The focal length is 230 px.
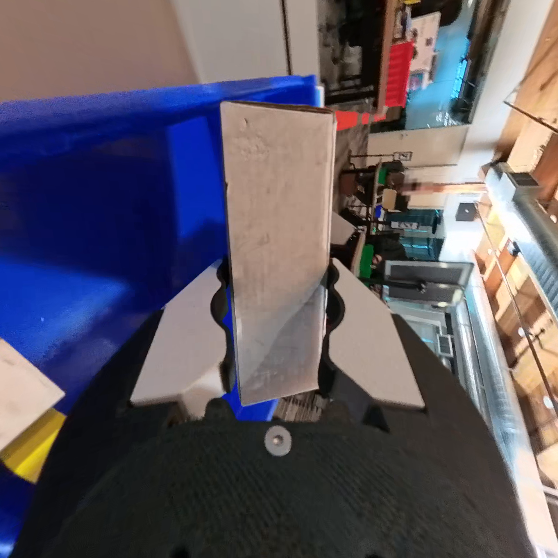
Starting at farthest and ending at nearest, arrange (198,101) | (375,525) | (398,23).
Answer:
(398,23) → (198,101) → (375,525)

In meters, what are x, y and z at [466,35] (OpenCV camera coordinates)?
(3.527, -4.577, 4.408)

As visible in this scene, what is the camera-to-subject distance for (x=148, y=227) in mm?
180

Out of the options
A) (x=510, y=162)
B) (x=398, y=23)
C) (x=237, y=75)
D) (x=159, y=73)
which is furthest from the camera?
(x=510, y=162)

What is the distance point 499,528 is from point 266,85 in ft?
0.619

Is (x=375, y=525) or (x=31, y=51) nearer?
(x=375, y=525)

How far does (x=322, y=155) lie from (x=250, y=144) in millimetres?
33

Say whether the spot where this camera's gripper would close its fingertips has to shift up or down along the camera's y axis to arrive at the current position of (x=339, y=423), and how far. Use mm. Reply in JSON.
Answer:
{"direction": "down", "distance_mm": 47}

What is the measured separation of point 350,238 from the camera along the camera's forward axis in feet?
8.574

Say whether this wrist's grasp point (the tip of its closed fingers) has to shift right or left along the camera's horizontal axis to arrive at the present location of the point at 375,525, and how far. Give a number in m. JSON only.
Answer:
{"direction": "right", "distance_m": 0.016}

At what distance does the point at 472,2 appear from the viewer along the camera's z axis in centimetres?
416.2

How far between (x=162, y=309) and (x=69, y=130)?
0.194 ft

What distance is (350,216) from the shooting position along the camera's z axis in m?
4.652

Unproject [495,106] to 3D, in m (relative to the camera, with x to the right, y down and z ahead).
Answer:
(4.449, -3.545, 4.820)

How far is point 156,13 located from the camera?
167 millimetres

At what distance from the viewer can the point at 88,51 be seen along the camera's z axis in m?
0.134

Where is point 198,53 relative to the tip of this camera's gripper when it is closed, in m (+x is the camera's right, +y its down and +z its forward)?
(-0.070, -0.182, 0.051)

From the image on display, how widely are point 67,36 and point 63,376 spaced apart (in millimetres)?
191

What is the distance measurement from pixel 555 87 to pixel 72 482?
7007 millimetres

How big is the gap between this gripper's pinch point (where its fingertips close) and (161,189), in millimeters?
114

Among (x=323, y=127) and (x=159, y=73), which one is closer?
(x=323, y=127)

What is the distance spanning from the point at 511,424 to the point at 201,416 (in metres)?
5.150

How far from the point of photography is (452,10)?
2.390 metres

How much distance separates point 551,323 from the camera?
11.881 ft

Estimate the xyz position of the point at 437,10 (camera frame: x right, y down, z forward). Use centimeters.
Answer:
(106.0, -179.6, 156.8)

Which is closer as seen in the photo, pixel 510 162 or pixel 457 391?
pixel 457 391

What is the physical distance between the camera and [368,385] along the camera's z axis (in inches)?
2.54
